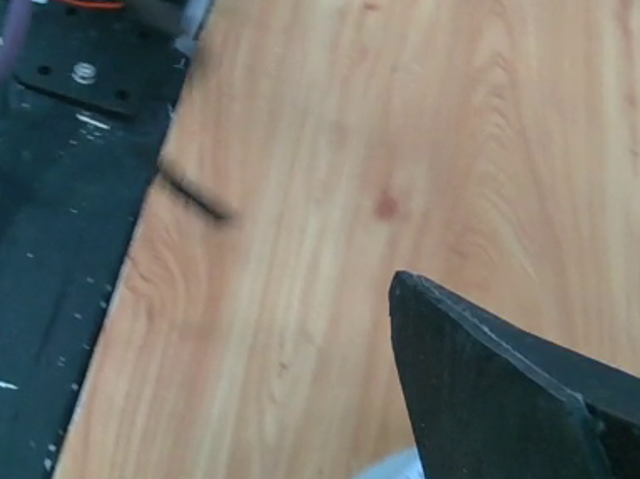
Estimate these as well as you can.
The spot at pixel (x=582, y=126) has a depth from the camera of 0.436 m.
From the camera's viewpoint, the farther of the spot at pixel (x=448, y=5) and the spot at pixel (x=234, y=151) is the spot at pixel (x=448, y=5).
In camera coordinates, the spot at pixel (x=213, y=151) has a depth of 0.355 m.
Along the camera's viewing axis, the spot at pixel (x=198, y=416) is 0.301 m out.
